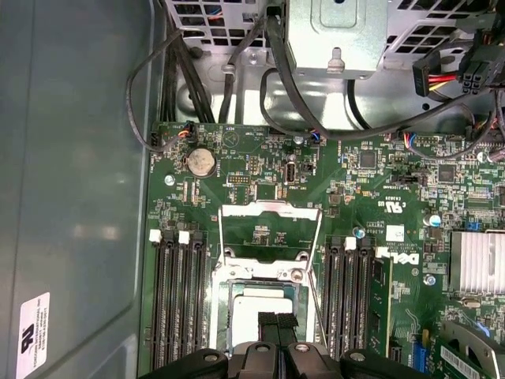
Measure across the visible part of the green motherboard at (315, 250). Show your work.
True size ≈ 22.5 cm
Opposite edges: (145, 249), (450, 252)
Apparent size = √((450 - 145)² + (252 - 249)²) = 305 px
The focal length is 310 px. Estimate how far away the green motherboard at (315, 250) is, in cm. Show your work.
Depth = focal length × true size / apparent size = 310 × 22.5 / 305 = 22.9 cm
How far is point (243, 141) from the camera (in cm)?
23.4
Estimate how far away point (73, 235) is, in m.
0.15
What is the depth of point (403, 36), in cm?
21.5
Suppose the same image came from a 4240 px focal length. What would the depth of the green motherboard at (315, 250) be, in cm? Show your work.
Depth = focal length × true size / apparent size = 4240 × 22.5 / 305 = 312.8 cm
